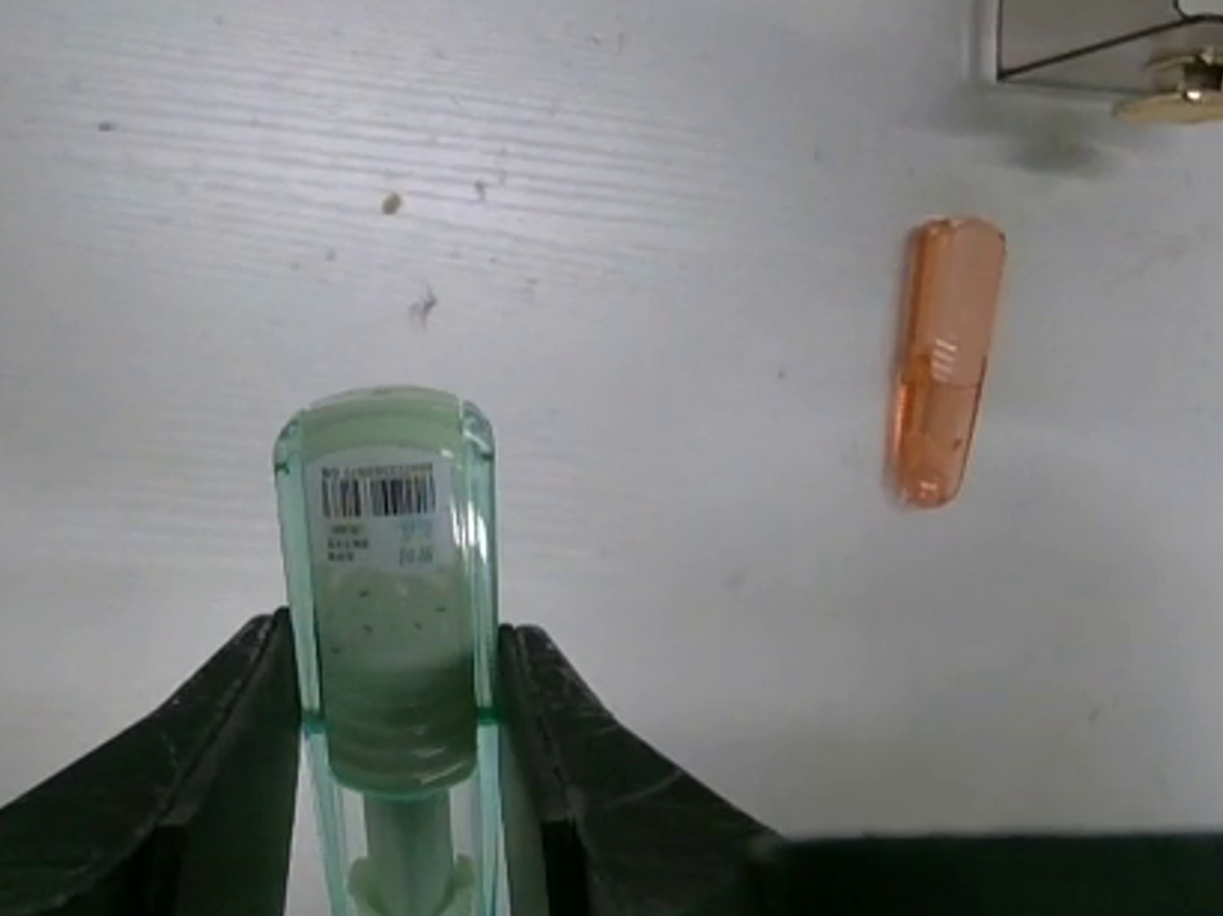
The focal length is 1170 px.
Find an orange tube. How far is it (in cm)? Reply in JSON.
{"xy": [959, 255], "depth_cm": 33.8}
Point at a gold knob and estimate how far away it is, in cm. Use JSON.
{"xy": [1191, 82], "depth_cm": 31.4}
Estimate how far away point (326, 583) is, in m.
0.14
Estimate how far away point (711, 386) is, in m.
0.33
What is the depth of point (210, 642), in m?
0.29
